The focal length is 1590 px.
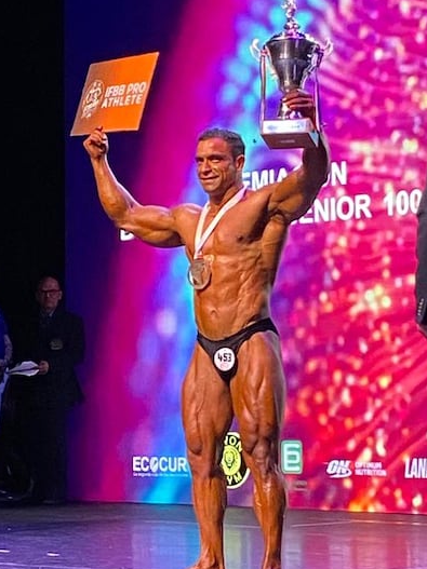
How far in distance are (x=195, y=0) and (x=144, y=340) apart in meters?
2.32

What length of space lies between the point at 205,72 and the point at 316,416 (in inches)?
96.5

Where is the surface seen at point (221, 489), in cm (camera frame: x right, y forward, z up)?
(3, 535, -69)

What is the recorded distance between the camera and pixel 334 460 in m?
9.77

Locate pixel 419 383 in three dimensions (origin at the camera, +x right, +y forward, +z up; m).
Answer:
(1.21, 9.33, -0.58)

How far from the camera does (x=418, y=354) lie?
30.8 ft

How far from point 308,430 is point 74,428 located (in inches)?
83.3

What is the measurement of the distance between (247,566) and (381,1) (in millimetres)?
4659

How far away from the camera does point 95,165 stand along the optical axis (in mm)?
5531

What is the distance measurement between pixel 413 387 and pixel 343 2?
96.5 inches

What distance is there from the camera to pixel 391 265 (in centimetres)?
955

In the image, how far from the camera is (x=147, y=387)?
426 inches

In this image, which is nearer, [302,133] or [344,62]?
[302,133]

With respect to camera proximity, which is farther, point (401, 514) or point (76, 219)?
point (76, 219)

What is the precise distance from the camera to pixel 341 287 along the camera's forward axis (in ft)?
32.0

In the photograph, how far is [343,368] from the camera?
31.9 feet

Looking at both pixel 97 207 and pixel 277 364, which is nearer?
pixel 277 364

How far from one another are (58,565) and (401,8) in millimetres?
4718

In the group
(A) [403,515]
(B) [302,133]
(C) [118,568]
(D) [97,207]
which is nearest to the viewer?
(B) [302,133]

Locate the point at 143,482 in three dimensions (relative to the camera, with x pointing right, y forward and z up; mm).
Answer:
(-479, 10830, -1348)

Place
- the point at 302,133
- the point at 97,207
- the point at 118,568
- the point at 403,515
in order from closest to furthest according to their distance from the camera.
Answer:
the point at 302,133
the point at 118,568
the point at 403,515
the point at 97,207

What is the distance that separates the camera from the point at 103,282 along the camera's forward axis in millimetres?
11198

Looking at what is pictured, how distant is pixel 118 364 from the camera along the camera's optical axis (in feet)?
36.1
